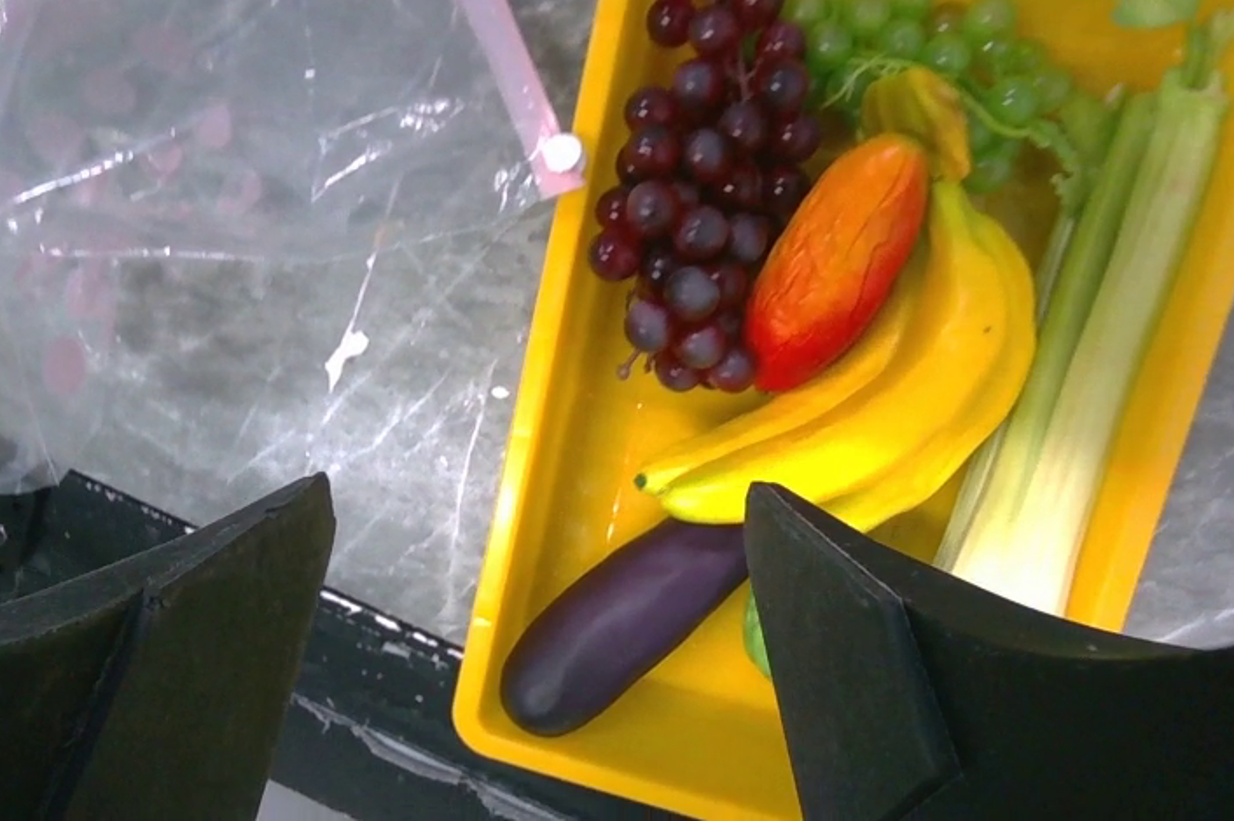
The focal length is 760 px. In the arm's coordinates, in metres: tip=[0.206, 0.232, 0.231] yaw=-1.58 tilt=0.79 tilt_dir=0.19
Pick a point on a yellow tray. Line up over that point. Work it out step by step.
Yellow tray: pixel (680, 750)
Spot straight below the gripper: (647, 392)
Error right in the picture ≈ 0.020 m
Error up in the picture ≈ -0.160 m
Picture right, in the arm's axes = (cos(yaw), sin(yaw)) = (cos(-1.58), sin(-1.58)) = (-0.009, -1.000)
Picture up, in the arm's axes = (-sin(yaw), cos(yaw)) = (1.000, -0.009)
Move = error right × picture right + error up × picture up = 0.020 × (-0.009, -1.000) + (-0.160) × (1.000, -0.009) = (-0.160, -0.019) m
Target = tip + move = (0.206, 0.232) + (-0.160, -0.019) = (0.046, 0.213) m
Length of the move = √((-0.160)² + (-0.019)²) = 0.161 m
Lined up before moving (within 0.02 m)? 0.161 ≥ 0.02, so no
